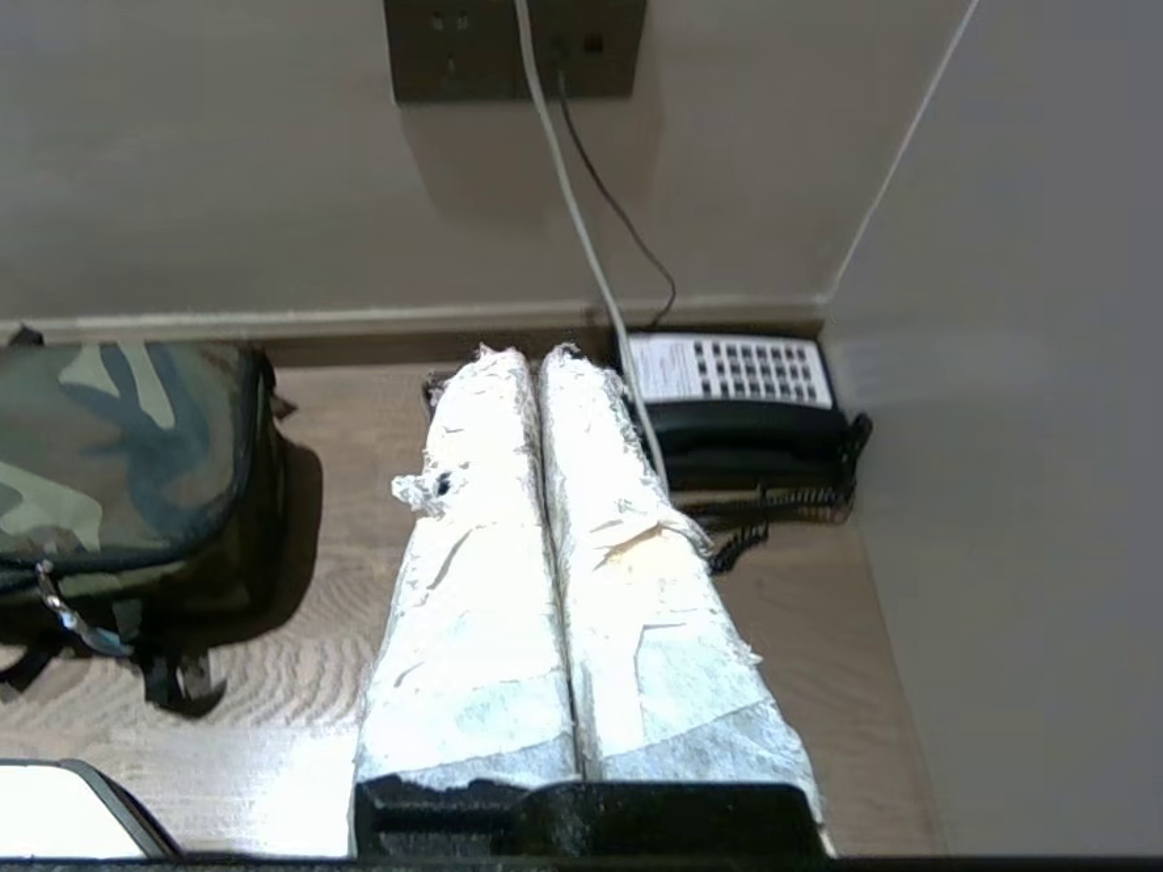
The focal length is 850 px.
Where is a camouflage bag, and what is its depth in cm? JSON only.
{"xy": [51, 501], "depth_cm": 62.8}
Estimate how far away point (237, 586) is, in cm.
69.3
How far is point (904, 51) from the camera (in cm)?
60.3
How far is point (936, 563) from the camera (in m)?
0.640
